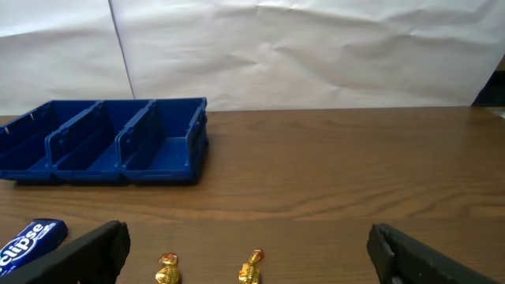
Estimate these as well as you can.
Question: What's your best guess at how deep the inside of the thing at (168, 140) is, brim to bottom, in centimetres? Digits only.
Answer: 8

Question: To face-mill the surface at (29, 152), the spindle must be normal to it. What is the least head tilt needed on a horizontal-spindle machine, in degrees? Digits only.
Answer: 3

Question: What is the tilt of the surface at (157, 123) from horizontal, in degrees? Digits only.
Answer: 89

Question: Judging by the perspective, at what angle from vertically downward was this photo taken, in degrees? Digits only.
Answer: 60

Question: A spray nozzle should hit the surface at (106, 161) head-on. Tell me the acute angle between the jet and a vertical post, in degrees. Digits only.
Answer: 2

